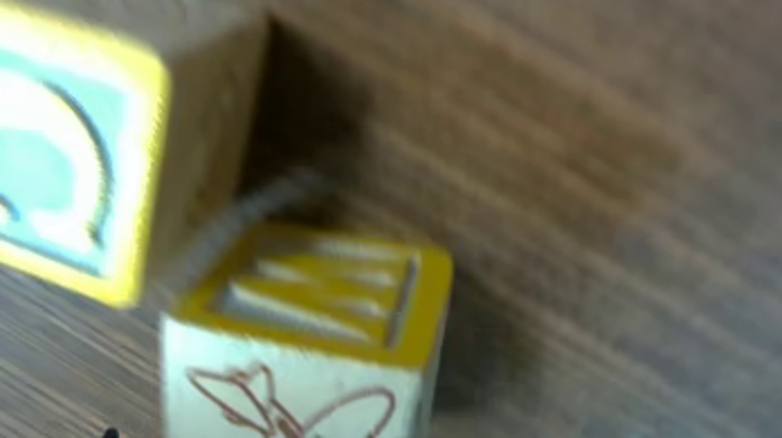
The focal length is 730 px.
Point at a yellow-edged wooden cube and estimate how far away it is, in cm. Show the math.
Location: (302, 333)
Edge pixels: (163, 370), (427, 413)
Apparent span = sqrt((427 - 163)**2 + (413 - 370)**2) = 267 px
Real span ~ 2.9 cm
Distance = focal length * real span / apparent span = 730 * 2.9 / 267 = 7.9 cm
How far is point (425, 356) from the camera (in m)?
0.078
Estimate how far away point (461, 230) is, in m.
0.098
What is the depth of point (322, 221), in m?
0.103
